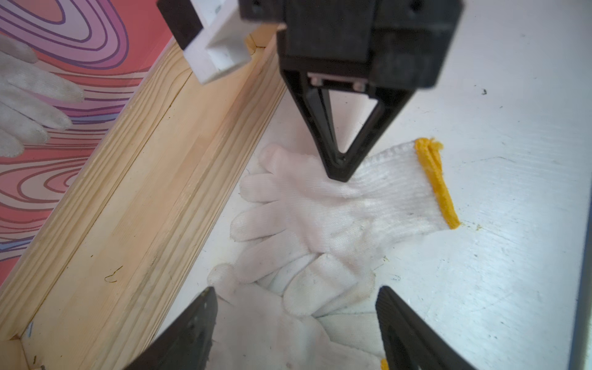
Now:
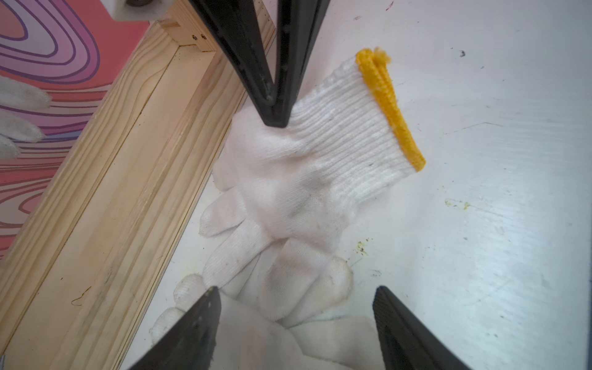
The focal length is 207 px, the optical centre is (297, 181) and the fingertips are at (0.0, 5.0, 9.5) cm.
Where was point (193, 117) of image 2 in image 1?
[234, 122]
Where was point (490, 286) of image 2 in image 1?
[494, 297]
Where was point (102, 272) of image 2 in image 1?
[147, 255]
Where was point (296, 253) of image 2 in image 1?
[329, 266]
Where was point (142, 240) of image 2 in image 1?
[183, 229]
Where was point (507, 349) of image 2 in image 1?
[504, 349]
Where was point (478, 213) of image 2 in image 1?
[488, 235]
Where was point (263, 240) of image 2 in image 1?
[299, 250]
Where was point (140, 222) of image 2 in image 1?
[183, 213]
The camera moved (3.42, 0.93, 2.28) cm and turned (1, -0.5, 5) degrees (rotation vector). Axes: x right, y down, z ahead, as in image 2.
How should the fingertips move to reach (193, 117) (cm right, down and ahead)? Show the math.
Match in image 1: (234, 122)
Lens distortion: small
Without the rotation = (234, 122) rotated by (-1, 0.5, -5) degrees = (232, 132)
Disparity in x = 232 − 193 = 39 px
Pixels from centre = 232 − 297 = -65 px
Depth = (focal length × move right − pixels from centre × move ahead) ÷ disparity = (207 × 3.42 − (-65) × 2.28) ÷ 39 = (707.94 − (-148.2)) ÷ 39 = 856.14 ÷ 39 = 22.0 cm
Right of the camera ≈ -11.1 cm
Down from the camera ≈ -6.3 cm
Offset = (right, down, depth) − fingertips = (-11.1, -6.3, 22.0) − (0.0, 5.0, 9.5) = (-11.1, -11.3, 12.5) cm
Would closing now pinch that exact spot? no
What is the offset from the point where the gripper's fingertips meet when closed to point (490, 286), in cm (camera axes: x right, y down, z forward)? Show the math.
Match in image 1: (494, 297)
Lens distortion: small
Without the rotation = (494, 297) rotated by (-1, 0.5, -5) degrees = (509, 285)
Disparity in x = 509 − 490 = 19 px
Pixels from centre = 509 − 297 = 212 px
Depth = (focal length × move right − pixels from centre × move ahead) ÷ disparity = (207 × 3.42 − 212 × 2.28) ÷ 19 = (707.94 − 483.36) ÷ 19 = 224.58 ÷ 19 = 11.8 cm
Right of the camera ≈ 11.0 cm
Down from the camera ≈ 5.6 cm
Offset = (right, down, depth) − fingertips = (11.0, 5.6, 11.8) − (0.0, 5.0, 9.5) = (11.0, 0.6, 2.3) cm
Would closing now pinch that exact spot? no
